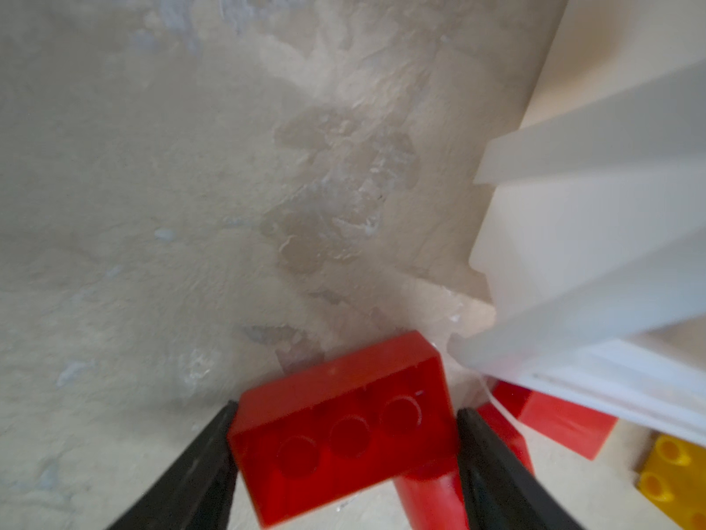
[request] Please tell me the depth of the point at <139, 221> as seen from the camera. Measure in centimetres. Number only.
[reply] 9.2
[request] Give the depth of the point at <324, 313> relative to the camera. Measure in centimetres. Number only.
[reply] 10.3
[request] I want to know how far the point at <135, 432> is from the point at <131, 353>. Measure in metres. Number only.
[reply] 0.026
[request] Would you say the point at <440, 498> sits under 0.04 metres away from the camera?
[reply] No
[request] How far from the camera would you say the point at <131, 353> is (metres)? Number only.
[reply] 0.097
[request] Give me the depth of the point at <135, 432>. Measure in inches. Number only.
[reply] 4.0
